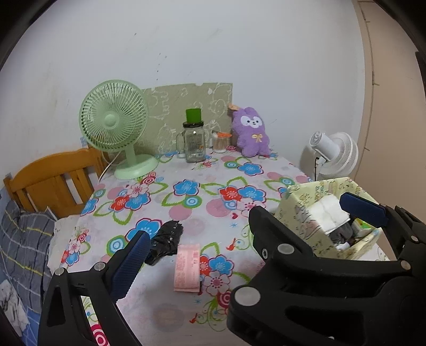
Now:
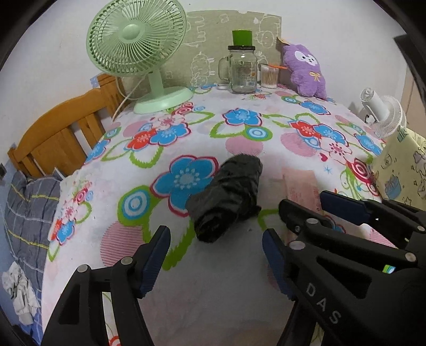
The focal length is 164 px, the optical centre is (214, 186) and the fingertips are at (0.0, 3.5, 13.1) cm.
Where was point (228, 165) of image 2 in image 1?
[163, 227]
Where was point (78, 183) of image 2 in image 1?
[78, 228]
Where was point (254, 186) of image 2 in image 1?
[175, 239]
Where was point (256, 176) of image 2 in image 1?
[175, 234]
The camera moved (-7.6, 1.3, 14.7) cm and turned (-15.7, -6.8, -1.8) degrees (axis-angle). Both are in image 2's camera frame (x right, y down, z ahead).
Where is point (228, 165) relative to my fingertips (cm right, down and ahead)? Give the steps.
In image 1: (163, 227)
Lens distortion: too large to triangulate
Depth by eye ≈ 16.7 cm
Right of the camera = (x - centre x) · depth / focal length = (228 - 214) · 16.7 / 164 = 1.4 cm
Down from the camera = (y - centre y) · depth / focal length = (165 - 186) · 16.7 / 164 = -2.1 cm
From the fingertips = (right, down, depth) - fingertips = (1.4, -2.1, 16.7) - (0.0, 3.5, 13.1) = (1.4, -5.6, 3.6) cm
Between the fingers? no
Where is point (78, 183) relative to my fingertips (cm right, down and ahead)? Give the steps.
In image 1: (78, 228)
Lens distortion: too large to triangulate
Depth by eye ≈ 20.9 cm
Right of the camera ≈ -23.2 cm
Down from the camera ≈ -0.5 cm
From the fingertips = (right, down, depth) - fingertips = (-23.2, -0.5, 20.9) - (0.0, 3.5, 13.1) = (-23.2, -4.0, 7.8) cm
Between the fingers? no
